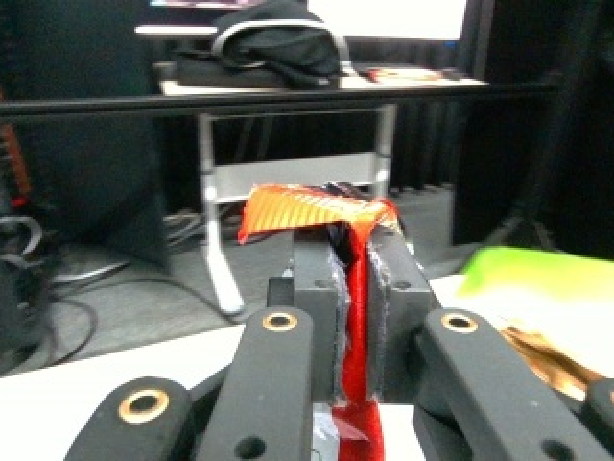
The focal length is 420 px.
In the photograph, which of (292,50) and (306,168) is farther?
(306,168)

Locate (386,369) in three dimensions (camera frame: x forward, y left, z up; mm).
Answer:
(81, -16, -27)

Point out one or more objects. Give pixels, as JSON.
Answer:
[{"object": "red snack bag", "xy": [323, 210]}]

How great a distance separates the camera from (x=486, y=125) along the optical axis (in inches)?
55.75

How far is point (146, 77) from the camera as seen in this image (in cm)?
114.1

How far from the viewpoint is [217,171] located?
158.8 cm

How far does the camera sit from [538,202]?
55.46 inches

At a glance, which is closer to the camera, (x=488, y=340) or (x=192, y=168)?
(x=488, y=340)

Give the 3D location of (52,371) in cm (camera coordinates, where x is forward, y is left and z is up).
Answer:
(36.9, 22.7, -12.6)

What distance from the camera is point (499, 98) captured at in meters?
1.359

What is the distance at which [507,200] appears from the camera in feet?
4.953

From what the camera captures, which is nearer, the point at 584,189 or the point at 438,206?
the point at 584,189

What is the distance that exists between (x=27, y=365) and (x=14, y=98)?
0.874 meters

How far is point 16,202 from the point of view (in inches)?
57.94

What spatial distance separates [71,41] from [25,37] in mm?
216

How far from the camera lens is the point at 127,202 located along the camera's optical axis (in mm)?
1373

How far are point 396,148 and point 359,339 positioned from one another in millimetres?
2267

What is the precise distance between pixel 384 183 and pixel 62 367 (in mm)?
1590
